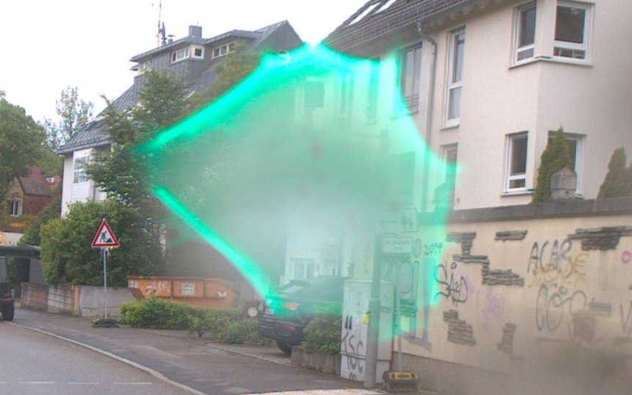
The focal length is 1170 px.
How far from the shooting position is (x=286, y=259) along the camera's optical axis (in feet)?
132

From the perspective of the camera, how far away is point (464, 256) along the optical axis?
1531 centimetres

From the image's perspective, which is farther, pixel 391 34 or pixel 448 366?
pixel 391 34

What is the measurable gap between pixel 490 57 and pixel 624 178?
6.26 metres

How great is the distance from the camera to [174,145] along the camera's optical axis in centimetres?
4267

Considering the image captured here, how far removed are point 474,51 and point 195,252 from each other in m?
16.8

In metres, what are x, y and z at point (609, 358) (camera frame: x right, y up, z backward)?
(2.89, -1.53, -11.95)

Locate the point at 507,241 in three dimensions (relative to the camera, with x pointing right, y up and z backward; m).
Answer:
(2.25, -0.51, -14.25)

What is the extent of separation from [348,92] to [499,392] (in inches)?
903

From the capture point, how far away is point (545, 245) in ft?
43.8

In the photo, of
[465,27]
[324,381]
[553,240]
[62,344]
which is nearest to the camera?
[553,240]

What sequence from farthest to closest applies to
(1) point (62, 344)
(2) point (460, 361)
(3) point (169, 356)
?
(1) point (62, 344), (3) point (169, 356), (2) point (460, 361)

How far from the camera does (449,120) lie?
3063 centimetres

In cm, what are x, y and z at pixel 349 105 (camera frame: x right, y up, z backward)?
(98, 268, -3636)

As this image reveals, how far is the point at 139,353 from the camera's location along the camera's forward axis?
23165mm

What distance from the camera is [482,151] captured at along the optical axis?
2866cm

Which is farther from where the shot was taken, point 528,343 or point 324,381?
point 324,381

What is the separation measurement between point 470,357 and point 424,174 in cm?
1665

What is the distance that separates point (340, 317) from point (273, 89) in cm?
3054

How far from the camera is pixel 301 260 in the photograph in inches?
1553

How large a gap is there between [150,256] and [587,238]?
31588 mm

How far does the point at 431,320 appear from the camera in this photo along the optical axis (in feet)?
52.7

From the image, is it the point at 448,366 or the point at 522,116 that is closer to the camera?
the point at 448,366
